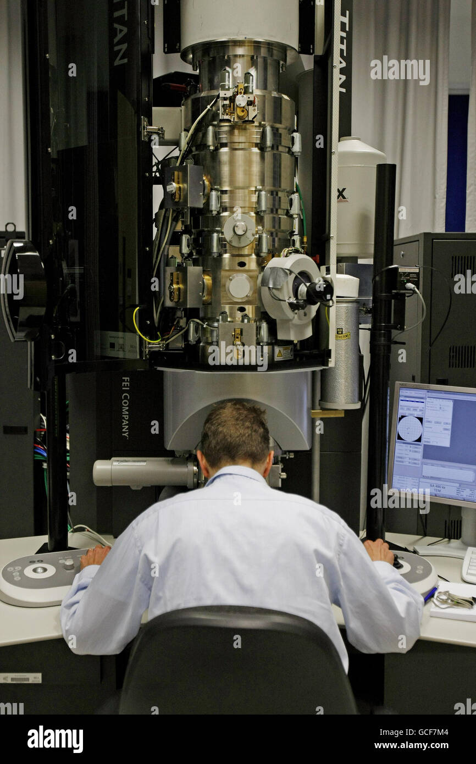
Would the cylindrical metal tank at (239,156) go between two walls 76 cm apart? yes
Would the black tube support at (379,348) go between two walls 3 cm apart? no
Would the stainless steel cylinder at (344,360) go between two walls 9 cm apart? no
what is distance between the black tube support at (379,348) and the stainless steel cylinder at (344,360)
[centimeters] Round it. 13
